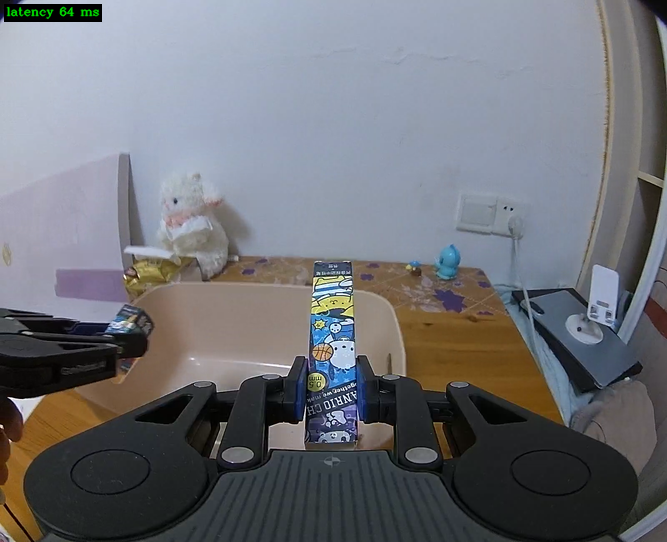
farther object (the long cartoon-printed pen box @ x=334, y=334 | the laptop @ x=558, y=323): the laptop
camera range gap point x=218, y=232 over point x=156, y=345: 27 centimetres
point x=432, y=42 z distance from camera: 44 centimetres
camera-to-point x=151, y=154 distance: 61 centimetres
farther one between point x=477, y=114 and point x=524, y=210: point x=524, y=210
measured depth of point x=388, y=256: 68 centimetres
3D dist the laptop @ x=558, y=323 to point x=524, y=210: 26 centimetres
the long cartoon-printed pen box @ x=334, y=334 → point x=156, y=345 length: 31 centimetres
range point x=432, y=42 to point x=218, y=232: 60 centimetres
